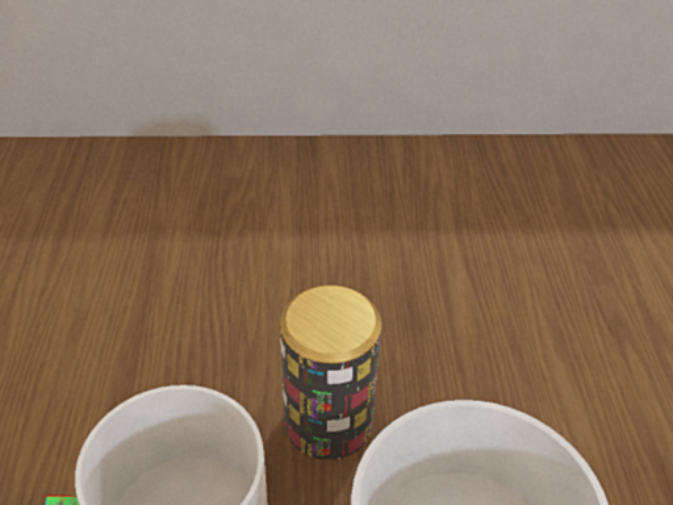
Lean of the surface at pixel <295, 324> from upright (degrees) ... 89
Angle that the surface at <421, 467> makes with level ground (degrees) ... 84
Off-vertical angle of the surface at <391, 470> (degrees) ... 6
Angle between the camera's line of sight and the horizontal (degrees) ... 44
